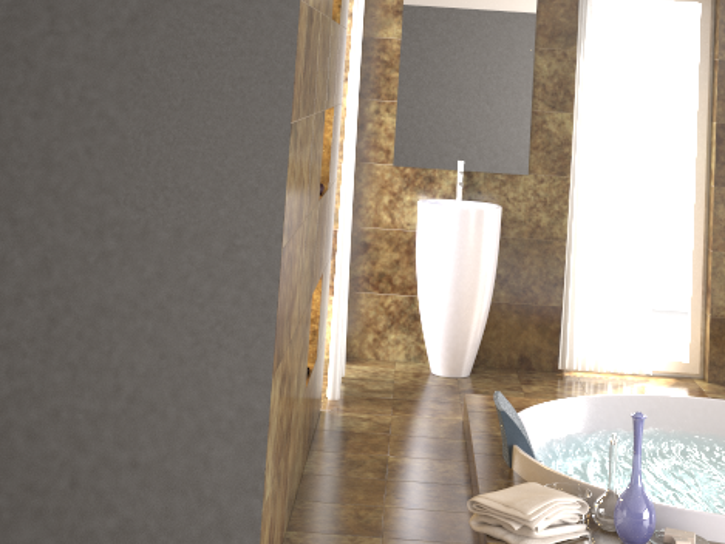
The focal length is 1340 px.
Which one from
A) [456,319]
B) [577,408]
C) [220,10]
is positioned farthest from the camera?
[456,319]

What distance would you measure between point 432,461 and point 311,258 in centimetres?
122

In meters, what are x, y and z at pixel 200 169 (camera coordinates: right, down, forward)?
(-0.47, -0.29, 3.94)

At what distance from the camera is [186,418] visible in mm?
4041

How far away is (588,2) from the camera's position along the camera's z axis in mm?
7557

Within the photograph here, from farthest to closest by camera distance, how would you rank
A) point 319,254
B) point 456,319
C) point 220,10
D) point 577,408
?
1. point 456,319
2. point 577,408
3. point 319,254
4. point 220,10

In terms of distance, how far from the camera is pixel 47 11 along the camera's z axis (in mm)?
3897

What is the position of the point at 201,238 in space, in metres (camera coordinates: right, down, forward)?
(-0.46, -0.10, 3.97)

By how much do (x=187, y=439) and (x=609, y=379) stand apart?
4.16 m

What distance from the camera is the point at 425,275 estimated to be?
7461mm

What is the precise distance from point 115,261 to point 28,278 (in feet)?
0.83

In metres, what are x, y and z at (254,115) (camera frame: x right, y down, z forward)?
(-0.32, -0.44, 3.91)

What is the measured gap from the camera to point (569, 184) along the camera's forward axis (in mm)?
7713

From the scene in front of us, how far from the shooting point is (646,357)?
7.83 metres

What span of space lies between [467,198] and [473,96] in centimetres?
57

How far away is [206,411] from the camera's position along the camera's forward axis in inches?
159

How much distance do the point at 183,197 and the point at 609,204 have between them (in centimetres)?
422

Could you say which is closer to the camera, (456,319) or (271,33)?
(271,33)

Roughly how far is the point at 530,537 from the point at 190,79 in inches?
73.7

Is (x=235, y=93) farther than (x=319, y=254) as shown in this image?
No

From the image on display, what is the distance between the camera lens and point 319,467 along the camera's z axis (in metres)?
5.82

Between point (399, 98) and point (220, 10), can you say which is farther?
point (399, 98)

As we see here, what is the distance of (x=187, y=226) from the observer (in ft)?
13.0
